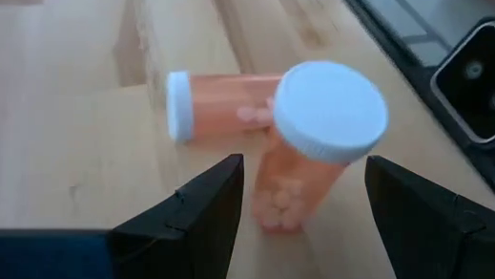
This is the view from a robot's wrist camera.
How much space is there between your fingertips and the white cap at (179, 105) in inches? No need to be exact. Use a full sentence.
From the fingertips, the distance to the white cap at (179, 105) comes to 2in.

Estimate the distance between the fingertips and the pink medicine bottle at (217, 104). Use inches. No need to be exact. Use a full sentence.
From the end effector fingertips to the pink medicine bottle at (217, 104) it is 2in.

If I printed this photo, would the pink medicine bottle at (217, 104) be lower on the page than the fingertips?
No.

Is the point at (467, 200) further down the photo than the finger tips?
Yes.

